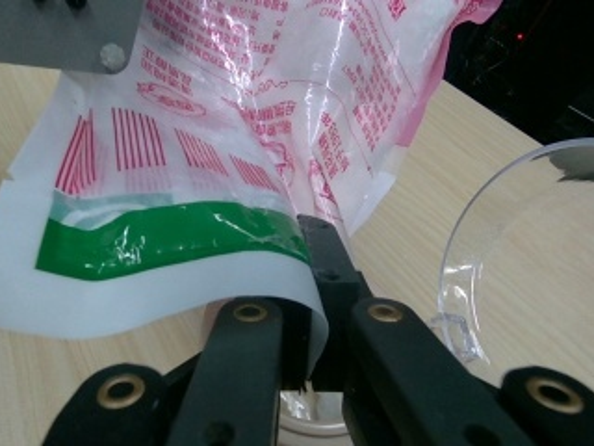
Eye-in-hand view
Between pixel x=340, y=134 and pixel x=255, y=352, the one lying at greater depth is pixel x=340, y=134.
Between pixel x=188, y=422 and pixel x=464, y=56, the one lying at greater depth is pixel x=464, y=56.
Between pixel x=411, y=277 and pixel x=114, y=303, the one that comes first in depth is pixel x=114, y=303.
